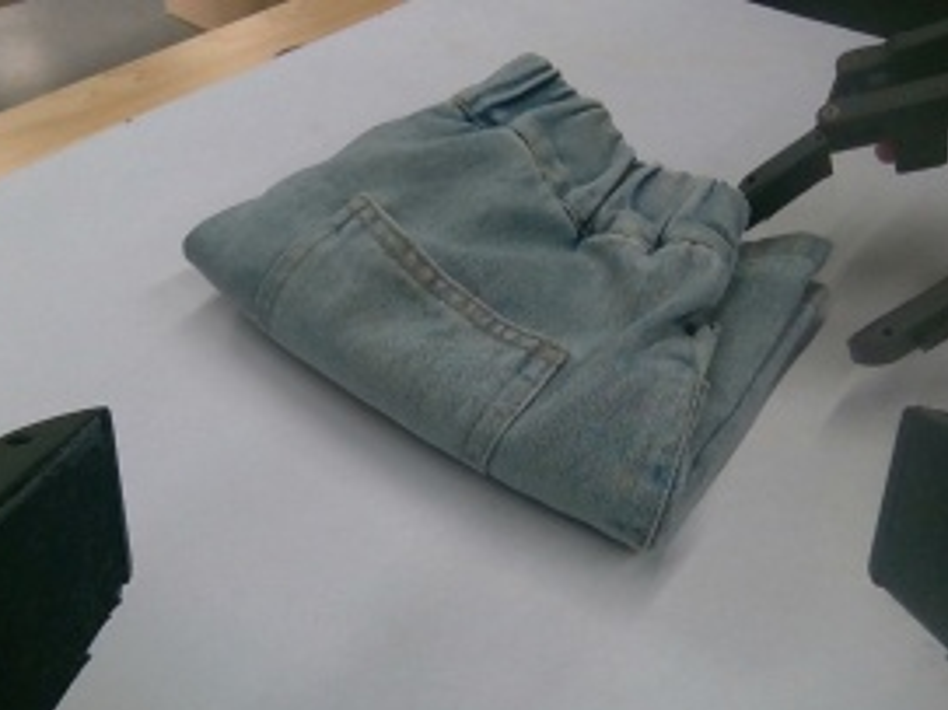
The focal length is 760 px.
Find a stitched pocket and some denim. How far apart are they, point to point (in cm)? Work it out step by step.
Stitched pocket: at (362, 306), depth ≈ 24.9 cm
Denim: at (512, 278), depth ≈ 25.6 cm
Difference in the image plane ≈ 5.1 cm
Depth difference = 25.6 − 24.9 = 0.7 cm
Straight-line distance = √(difference in the image plane² + depth difference²) = √(5.1² + 0.7²) = 5.1 cm
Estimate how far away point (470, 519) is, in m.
0.244
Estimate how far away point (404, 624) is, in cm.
22.0
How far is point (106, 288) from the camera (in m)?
0.314
